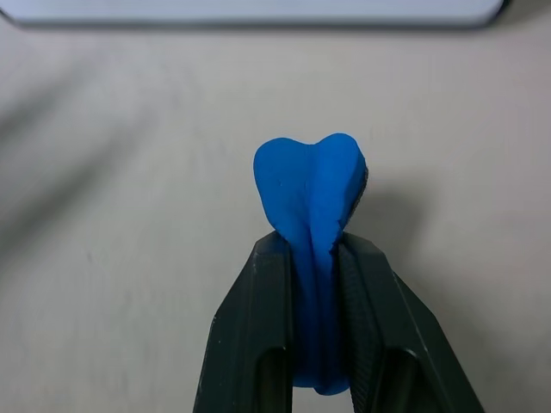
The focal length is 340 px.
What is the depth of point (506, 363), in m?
0.099
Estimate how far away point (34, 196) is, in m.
0.167
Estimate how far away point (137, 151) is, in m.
0.170
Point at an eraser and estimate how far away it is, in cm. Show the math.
Location: (312, 194)
Endpoints: (308, 144), (327, 394)
Apparent size = sqrt((327 - 308)^2 + (394 - 144)^2) = 251 px
Physical size ≈ 6.6 cm
Distance from the camera = focal length * physical size / apparent size = 340 * 6.6 / 251 = 8.9 cm
